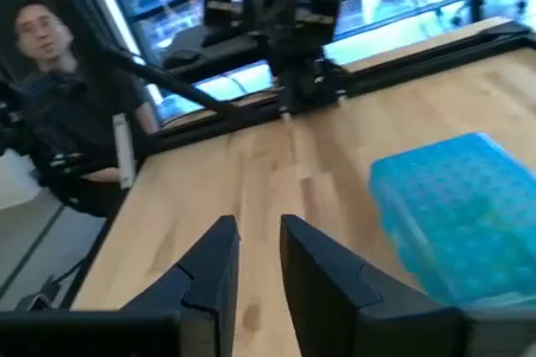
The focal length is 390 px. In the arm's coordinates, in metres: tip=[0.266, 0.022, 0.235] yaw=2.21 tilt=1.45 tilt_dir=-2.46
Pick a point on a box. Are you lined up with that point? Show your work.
Box: at (482, 217)
Spot straight below the gripper: below the image
Gap right in the image: about 0.151 m
Gap up in the image: about 0.171 m
Image right, in the arm's axes = (cos(yaw), sin(yaw)) = (cos(2.21), sin(2.21)) = (-0.597, 0.803)
Image up, in the arm's axes = (-sin(yaw), cos(yaw)) = (-0.803, -0.597)
Move = gap right * image right + gap up * image up = 0.151 * (-0.597, 0.803) + 0.171 * (-0.803, -0.597) = (-0.227, 0.019) m
Goal = tip + move = (0.266, 0.022) + (-0.227, 0.019) = (0.039, 0.041) m
Length of the move = sqrt((-0.227)^2 + 0.019^2) = 0.228 m
Lined up (within 0.02 m)? 0.228 >= 0.02, so no
